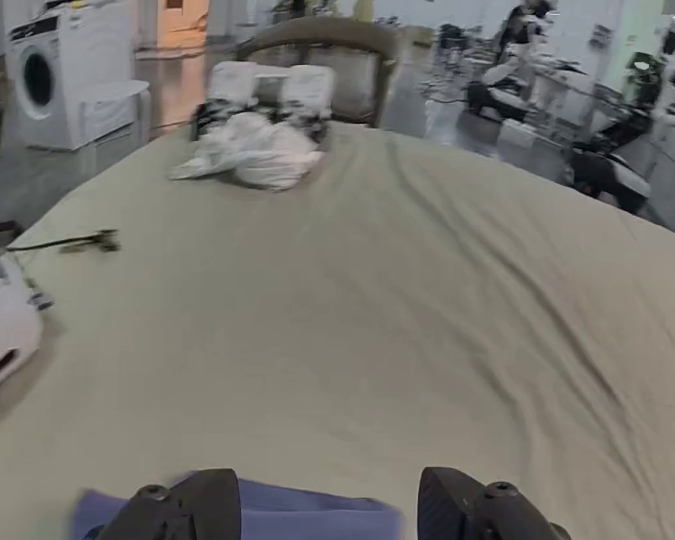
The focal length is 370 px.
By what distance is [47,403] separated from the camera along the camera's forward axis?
27.9 cm

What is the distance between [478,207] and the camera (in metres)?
0.74

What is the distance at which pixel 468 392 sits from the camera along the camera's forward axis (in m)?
0.37

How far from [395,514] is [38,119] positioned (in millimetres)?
2638

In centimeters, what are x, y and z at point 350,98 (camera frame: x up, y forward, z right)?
(68.7, 139.4, 5.5)

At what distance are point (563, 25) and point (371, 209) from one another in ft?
19.29

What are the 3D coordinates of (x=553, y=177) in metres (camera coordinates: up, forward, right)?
(0.785, 2.643, 1.734)

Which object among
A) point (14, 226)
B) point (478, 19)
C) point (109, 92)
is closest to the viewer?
point (14, 226)

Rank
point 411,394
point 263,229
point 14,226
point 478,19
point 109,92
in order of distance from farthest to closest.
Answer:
point 478,19 → point 109,92 → point 14,226 → point 263,229 → point 411,394

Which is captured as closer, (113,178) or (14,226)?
(113,178)

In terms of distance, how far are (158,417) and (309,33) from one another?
1712 mm

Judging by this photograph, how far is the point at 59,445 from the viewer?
0.821 ft

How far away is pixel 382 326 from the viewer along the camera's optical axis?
43.4cm

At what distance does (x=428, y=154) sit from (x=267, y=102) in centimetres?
43.3

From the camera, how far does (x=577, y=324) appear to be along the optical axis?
49.4 cm

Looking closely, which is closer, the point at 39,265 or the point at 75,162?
the point at 39,265

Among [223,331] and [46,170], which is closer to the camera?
[223,331]

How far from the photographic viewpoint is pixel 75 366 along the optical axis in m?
0.32

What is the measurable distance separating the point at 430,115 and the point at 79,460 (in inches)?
148.23

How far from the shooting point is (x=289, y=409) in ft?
1.09

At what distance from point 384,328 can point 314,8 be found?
23.881 feet

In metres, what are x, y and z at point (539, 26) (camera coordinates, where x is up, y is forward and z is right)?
(2.585, 2.989, 2.078)

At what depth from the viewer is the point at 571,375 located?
41.0 centimetres
